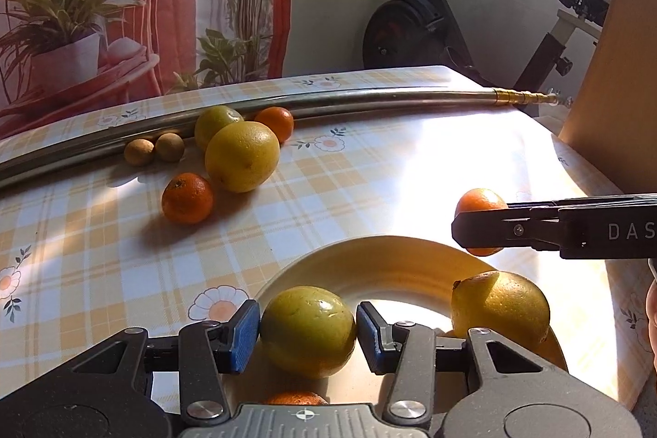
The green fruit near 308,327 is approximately 0.040 m in width.
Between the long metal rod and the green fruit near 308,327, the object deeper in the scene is the long metal rod.
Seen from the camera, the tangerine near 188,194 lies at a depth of 0.228 m.
